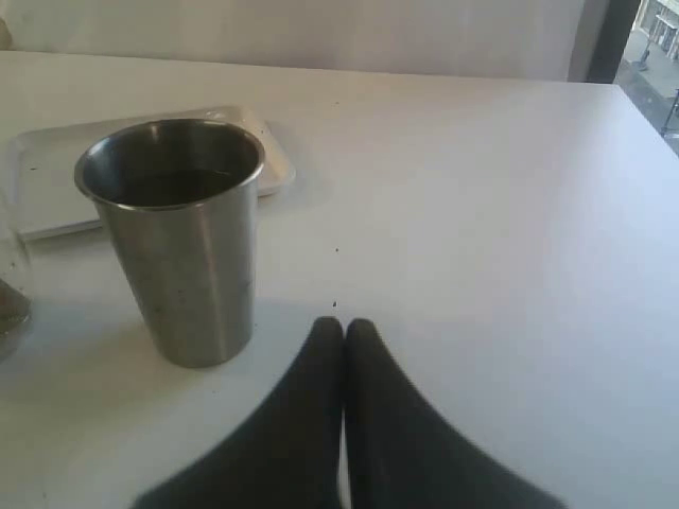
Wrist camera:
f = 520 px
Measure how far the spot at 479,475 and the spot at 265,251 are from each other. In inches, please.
13.6 inches

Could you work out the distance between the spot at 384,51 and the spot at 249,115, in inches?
9.0 inches

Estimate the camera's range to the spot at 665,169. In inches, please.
20.1 inches

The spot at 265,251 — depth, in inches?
15.7 inches

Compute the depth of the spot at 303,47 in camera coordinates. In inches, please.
27.7 inches

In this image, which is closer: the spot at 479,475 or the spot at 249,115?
the spot at 479,475

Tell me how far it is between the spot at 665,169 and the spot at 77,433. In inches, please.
21.1 inches

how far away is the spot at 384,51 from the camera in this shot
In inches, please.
27.5 inches

